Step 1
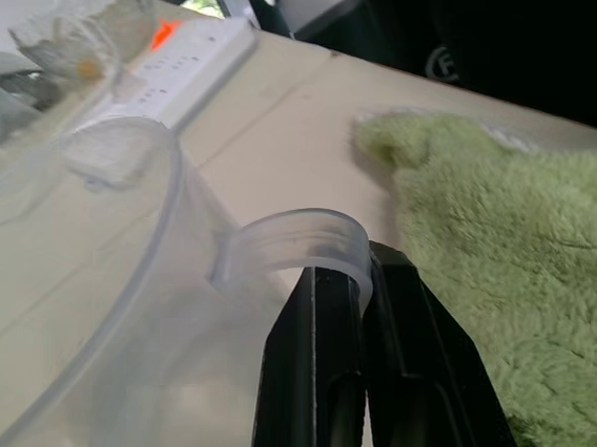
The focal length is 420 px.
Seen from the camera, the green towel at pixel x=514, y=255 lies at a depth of 12.8 cm.
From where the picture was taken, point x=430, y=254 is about 14.9 cm away.
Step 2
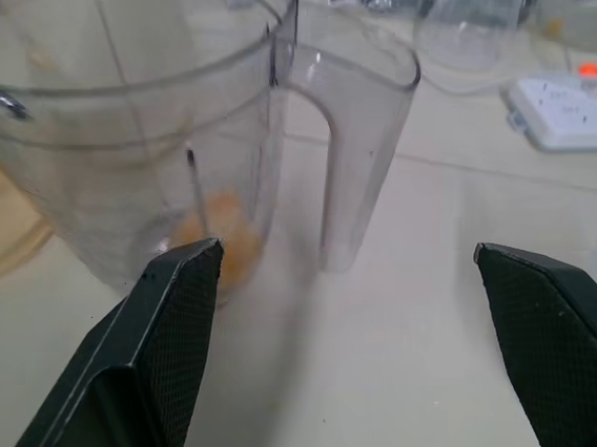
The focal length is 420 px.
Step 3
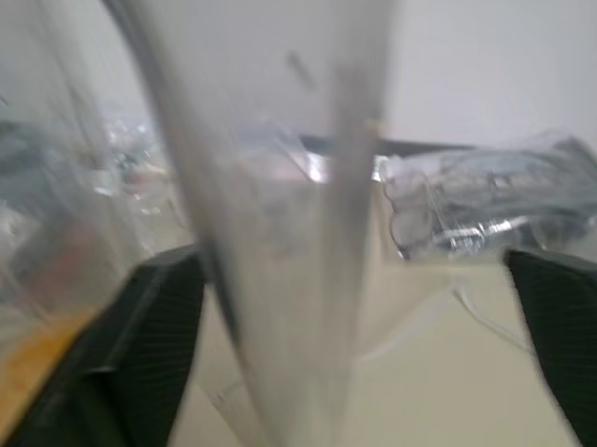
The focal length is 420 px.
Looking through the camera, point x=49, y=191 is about 39.3 cm away.
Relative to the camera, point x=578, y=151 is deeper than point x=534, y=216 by 6.1 cm.
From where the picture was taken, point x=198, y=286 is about 9.0 cm away.
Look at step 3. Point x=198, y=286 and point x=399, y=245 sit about 33.6 cm from each other.
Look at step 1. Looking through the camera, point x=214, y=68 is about 35.6 cm away.
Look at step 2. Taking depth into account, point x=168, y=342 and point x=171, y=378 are 0.6 cm apart.
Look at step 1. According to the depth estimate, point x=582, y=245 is 12.0 cm from the camera.
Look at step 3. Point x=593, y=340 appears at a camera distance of 7.1 cm.
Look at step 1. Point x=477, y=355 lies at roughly 6.4 cm from the camera.
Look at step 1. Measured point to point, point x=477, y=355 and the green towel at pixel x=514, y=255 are 7.6 cm apart.
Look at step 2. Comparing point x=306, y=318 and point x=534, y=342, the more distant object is point x=306, y=318.
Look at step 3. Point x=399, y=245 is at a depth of 40.3 cm.
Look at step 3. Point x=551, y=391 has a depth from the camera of 8.5 cm.
